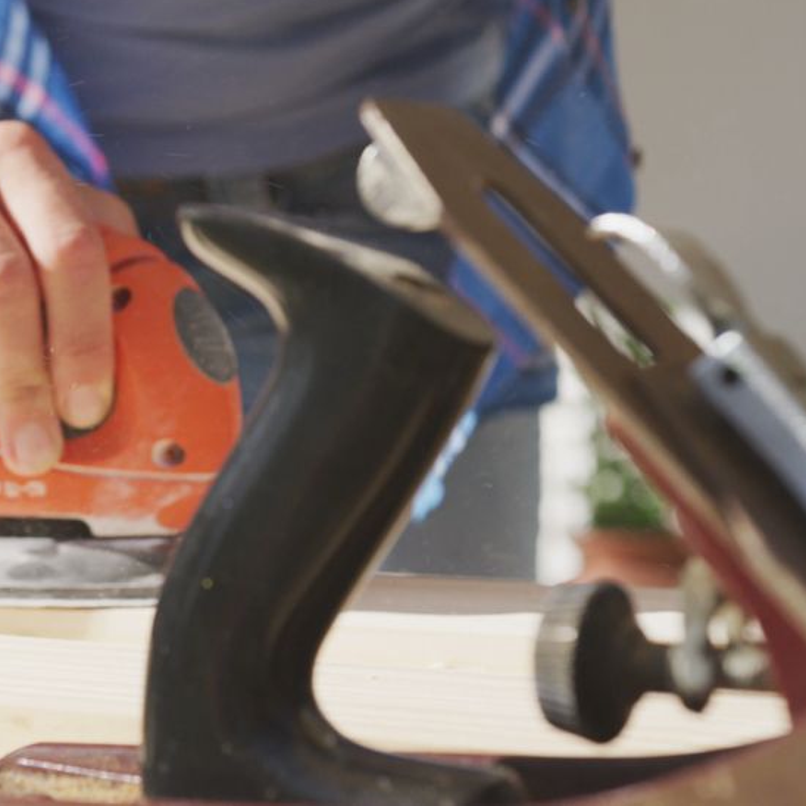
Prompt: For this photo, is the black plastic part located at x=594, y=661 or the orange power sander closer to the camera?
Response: The black plastic part

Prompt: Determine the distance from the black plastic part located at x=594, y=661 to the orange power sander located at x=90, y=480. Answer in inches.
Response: Approx. 11.8in

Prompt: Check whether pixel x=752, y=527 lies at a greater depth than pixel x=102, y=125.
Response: No

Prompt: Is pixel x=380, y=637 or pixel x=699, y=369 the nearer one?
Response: Pixel x=699, y=369

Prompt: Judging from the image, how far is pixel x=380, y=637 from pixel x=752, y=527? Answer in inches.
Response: Approx. 9.3in

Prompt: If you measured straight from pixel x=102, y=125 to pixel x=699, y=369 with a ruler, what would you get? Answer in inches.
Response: Approx. 13.5in

